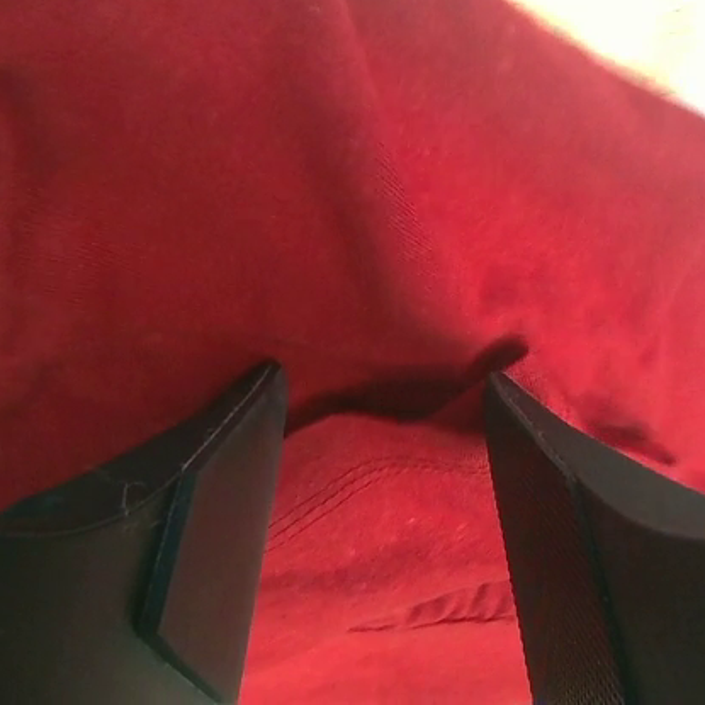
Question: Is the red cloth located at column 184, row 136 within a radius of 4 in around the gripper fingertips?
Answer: Yes.

